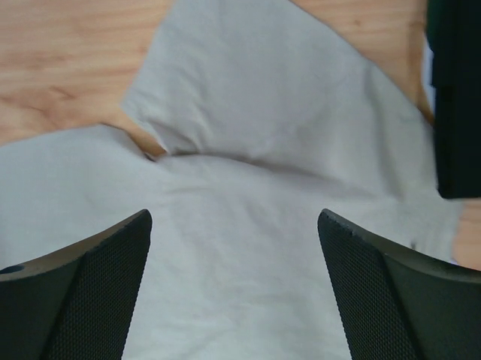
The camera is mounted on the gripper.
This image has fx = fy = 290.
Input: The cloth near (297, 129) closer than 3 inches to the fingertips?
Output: No.
